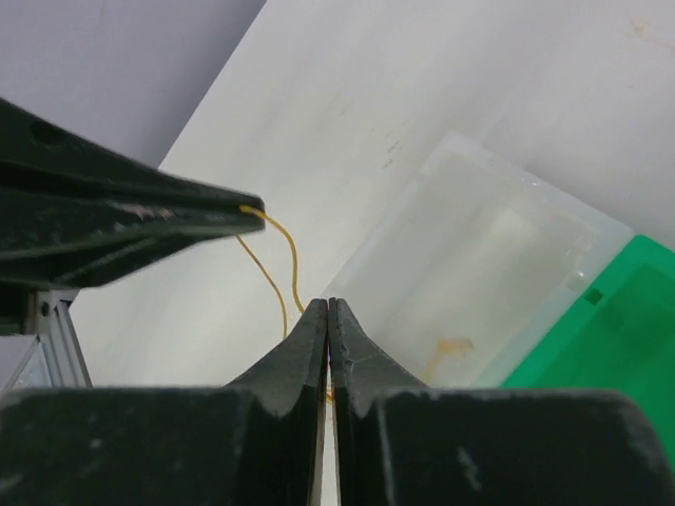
> Could you figure out which of the spot at [236, 393] and the spot at [383, 230] is farther away?
The spot at [383, 230].
> Estimate how far the spot at [556, 413] lies from the spot at [214, 276] in the physical scene.
Around 488 millimetres.
> What's the camera's distance to the spot at [556, 413]?
Around 33 millimetres.
